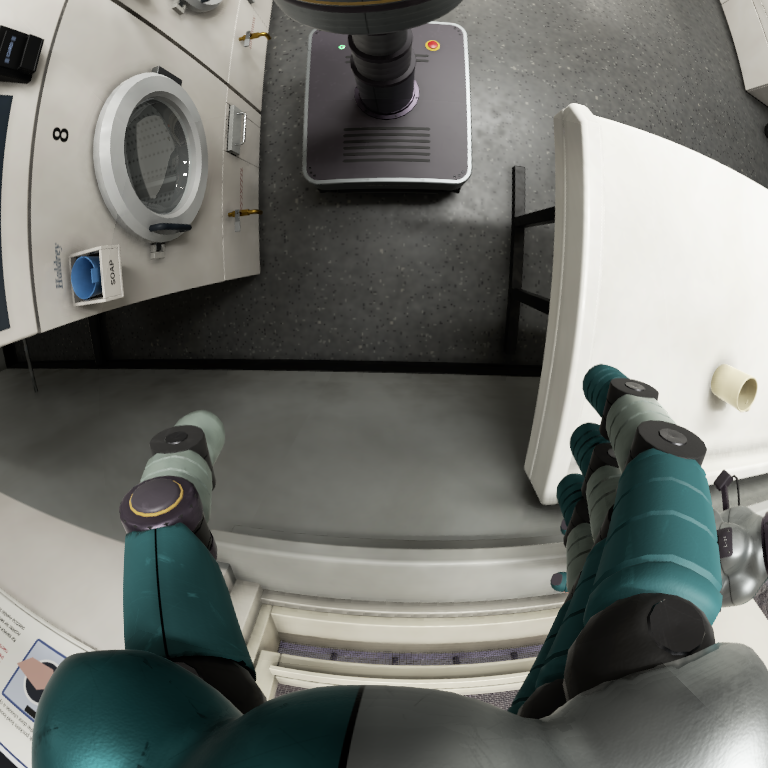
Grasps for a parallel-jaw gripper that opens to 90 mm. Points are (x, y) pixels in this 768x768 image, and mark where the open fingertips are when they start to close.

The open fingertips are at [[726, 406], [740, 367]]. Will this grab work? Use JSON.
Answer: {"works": true}

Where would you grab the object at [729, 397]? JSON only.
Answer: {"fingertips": [[725, 405], [739, 367]]}

